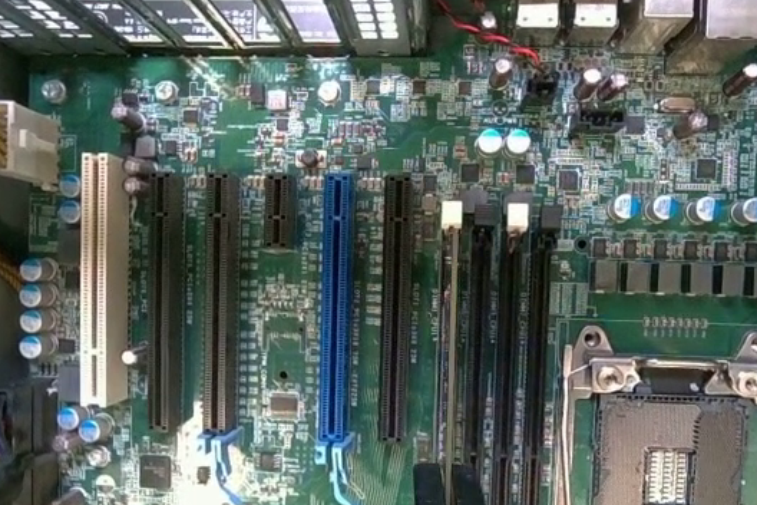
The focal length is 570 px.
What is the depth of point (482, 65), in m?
0.19
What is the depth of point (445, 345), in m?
0.20
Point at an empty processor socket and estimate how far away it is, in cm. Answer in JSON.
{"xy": [668, 474], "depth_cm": 19.3}
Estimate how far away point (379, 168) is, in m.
0.20
